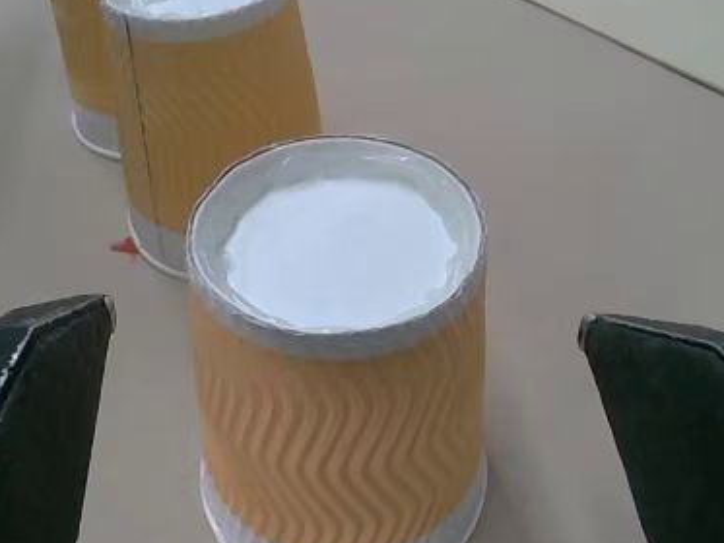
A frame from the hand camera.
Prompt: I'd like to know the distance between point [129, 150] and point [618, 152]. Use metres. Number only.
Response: 0.174

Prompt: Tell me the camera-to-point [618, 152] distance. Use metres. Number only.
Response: 0.287

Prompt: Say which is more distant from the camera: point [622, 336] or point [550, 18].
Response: point [550, 18]

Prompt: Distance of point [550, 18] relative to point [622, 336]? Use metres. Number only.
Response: 0.296

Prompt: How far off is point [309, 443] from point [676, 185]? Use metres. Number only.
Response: 0.188

